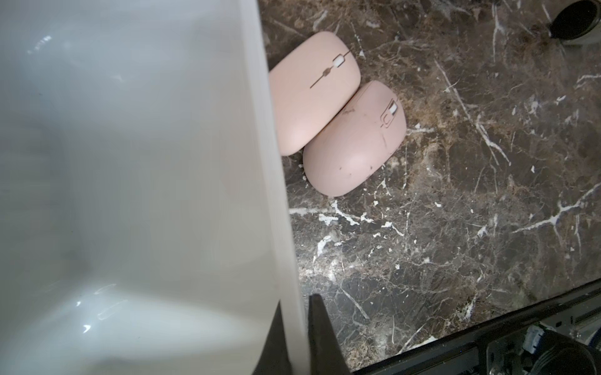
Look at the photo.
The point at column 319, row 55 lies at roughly 16.7 cm from the camera.
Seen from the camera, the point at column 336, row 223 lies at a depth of 19.7 cm.
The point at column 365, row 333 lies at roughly 20.8 cm from the camera.
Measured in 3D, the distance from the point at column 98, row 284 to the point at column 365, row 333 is 22.3 cm.
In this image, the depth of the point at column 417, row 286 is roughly 23.0 cm.
